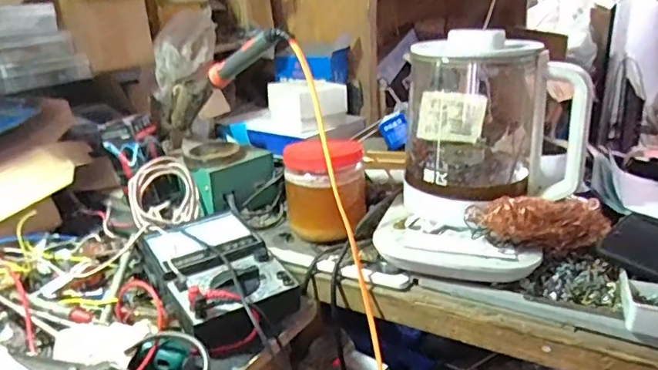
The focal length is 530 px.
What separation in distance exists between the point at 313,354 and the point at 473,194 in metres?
0.267

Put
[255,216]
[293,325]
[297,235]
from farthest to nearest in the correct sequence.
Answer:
[255,216], [297,235], [293,325]

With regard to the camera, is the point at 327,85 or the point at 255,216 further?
the point at 327,85

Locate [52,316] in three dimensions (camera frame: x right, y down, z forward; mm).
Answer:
(-257, 122, 492)

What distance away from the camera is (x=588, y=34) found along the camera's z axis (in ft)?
6.049

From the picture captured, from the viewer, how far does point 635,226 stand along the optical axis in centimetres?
53.2

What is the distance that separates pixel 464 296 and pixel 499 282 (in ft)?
0.120

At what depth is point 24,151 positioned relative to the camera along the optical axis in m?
0.638

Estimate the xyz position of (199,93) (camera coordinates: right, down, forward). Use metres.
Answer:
(-0.160, -0.113, 0.656)

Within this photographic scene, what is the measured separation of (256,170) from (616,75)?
5.954ft

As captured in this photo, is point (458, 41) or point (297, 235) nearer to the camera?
point (458, 41)

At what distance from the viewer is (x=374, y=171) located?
0.715m

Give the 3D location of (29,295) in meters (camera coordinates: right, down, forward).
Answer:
(-0.292, 0.108, 0.518)

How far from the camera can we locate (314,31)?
1097 millimetres

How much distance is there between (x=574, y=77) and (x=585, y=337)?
0.237 meters

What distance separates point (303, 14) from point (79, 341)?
0.827 meters

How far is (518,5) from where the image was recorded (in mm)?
1828

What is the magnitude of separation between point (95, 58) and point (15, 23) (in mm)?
106

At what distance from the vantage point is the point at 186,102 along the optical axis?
0.662 metres

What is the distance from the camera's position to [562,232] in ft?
1.639

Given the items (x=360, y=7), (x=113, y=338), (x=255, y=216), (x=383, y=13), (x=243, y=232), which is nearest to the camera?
(x=113, y=338)

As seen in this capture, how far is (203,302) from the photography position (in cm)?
45.2
